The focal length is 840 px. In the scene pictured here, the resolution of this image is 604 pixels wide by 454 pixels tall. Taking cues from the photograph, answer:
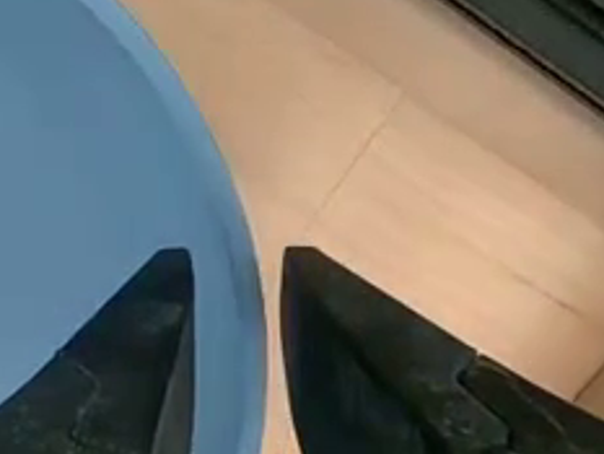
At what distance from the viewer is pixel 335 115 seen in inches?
6.94

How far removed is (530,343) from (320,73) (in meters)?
0.078

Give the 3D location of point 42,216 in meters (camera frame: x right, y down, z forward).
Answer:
(-0.049, -0.002, 0.153)

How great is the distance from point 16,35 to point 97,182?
29 mm

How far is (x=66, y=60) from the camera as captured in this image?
12.9 cm

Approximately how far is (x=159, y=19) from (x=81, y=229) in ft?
0.150

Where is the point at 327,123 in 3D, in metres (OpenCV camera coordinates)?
(0.005, -0.022, 0.177)

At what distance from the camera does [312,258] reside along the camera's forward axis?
0.105 m

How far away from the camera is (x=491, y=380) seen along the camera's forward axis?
7.5 centimetres

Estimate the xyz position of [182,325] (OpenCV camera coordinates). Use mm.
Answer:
(-12, 10, 85)

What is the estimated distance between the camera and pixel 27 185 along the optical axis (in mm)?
151

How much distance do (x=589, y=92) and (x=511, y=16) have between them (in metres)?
0.024

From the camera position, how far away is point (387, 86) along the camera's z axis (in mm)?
176

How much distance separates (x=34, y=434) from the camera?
6.1cm

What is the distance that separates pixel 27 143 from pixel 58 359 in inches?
3.24

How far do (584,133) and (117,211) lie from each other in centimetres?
10.1

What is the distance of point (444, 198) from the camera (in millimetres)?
186

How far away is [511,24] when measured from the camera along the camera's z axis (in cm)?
16.6
